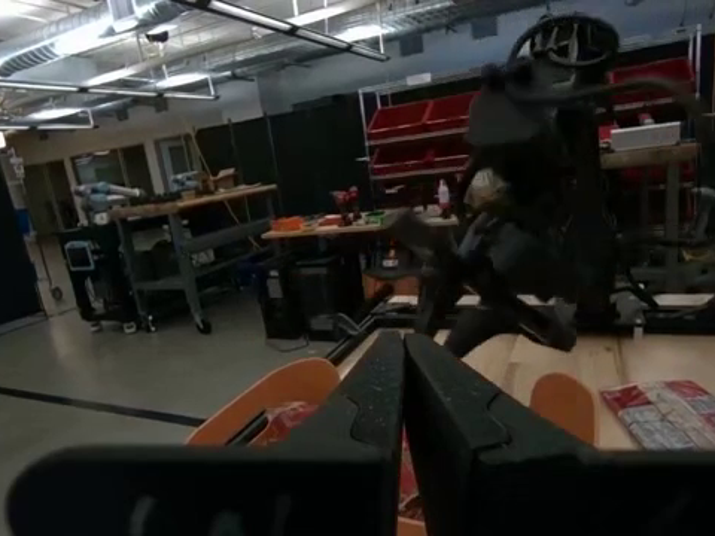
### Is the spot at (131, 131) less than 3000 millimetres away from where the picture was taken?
no

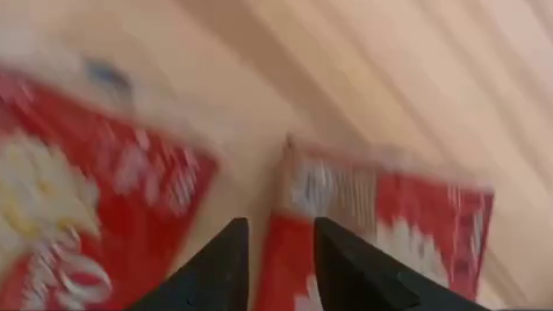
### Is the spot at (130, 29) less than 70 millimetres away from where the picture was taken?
no

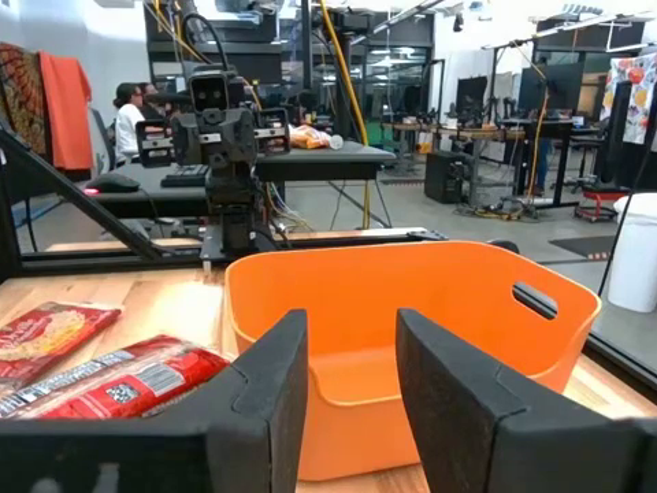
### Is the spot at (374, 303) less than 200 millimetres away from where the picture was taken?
no

